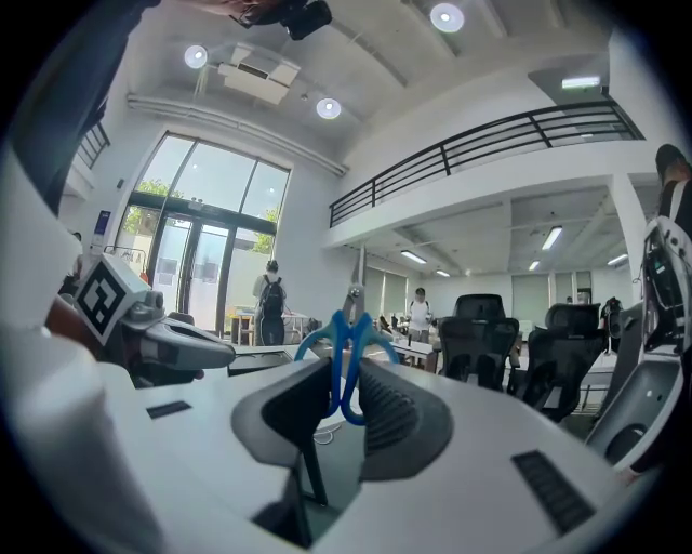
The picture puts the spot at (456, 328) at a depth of 2.9 feet.
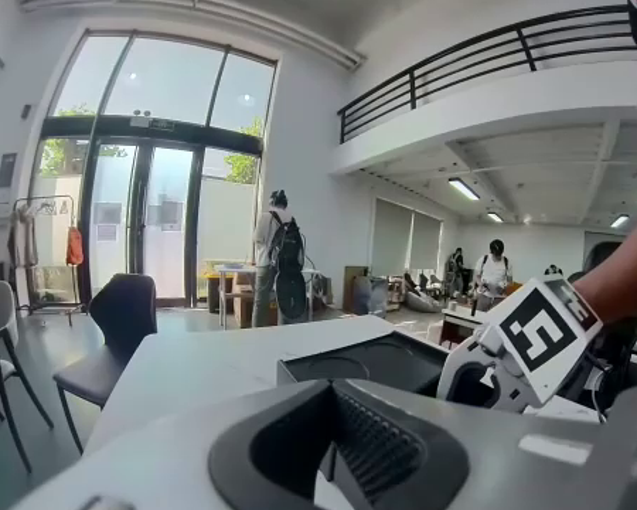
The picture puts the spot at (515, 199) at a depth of 12.0 feet.
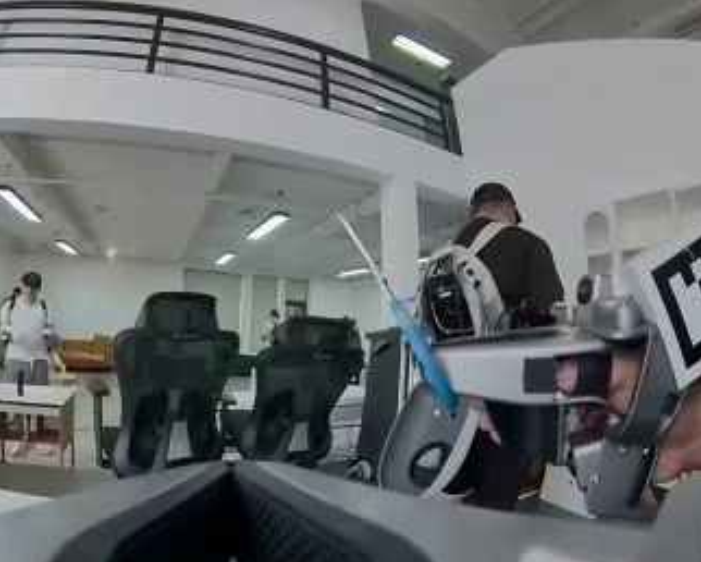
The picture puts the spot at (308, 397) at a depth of 4.8 feet.
